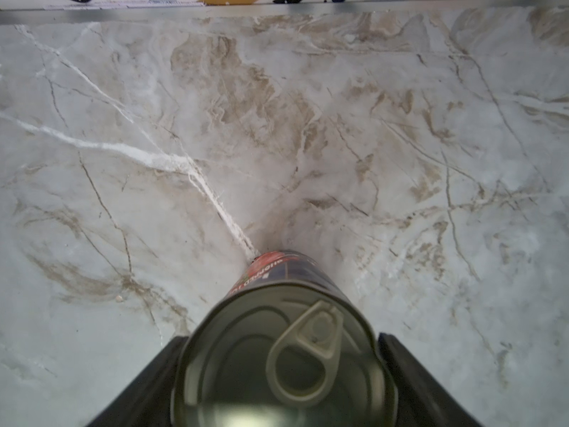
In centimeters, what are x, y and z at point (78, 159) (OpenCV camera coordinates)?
(-16.7, -4.1, 19.5)

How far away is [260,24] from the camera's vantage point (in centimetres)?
19.4

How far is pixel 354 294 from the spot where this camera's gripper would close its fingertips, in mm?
109

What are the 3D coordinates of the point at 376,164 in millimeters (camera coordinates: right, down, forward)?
(74, -36, 191)

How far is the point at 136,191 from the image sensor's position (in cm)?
19.3

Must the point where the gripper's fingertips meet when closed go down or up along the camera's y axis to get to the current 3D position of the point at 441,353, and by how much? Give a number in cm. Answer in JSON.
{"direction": "down", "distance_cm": 5.2}

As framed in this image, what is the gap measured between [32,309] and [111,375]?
0.266 feet

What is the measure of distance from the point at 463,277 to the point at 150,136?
0.271 meters

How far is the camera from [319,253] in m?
0.190

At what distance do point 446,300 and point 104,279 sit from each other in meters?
0.272

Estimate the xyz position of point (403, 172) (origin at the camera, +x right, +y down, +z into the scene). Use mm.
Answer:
(95, -30, 190)

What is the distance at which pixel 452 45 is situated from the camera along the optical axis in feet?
0.629

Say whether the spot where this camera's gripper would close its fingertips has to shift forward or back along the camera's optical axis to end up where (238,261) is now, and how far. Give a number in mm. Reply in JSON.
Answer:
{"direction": "forward", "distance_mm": 96}

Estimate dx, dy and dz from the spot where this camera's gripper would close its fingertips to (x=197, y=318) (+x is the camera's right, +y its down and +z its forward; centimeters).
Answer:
(-7.0, 2.7, 9.6)

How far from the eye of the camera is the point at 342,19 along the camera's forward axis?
19.3 cm

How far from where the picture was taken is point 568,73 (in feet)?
0.623

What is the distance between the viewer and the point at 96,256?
0.634 feet

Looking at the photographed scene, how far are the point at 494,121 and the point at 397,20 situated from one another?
109mm

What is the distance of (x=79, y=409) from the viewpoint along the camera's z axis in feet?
0.629

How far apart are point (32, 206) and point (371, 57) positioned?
11.68 inches

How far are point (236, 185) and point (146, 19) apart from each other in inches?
5.84

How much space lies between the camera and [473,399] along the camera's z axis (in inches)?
7.38
